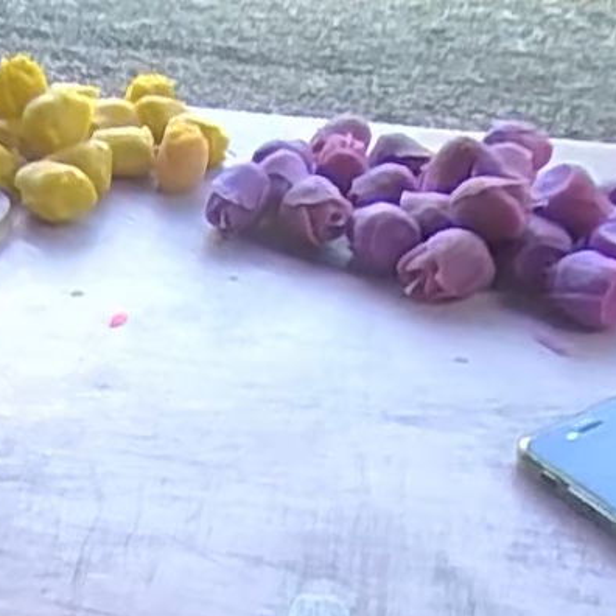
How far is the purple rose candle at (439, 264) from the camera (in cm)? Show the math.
Opposite edges: (396, 267), (495, 267)
Actual size: about 5.4 cm
Size in pixels = 495 - 396 = 99 px
Focal length: about 1000 px
Depth = focal length * actual size / size in pixels = 1000 * 5.4 / 99 = 54.5 cm
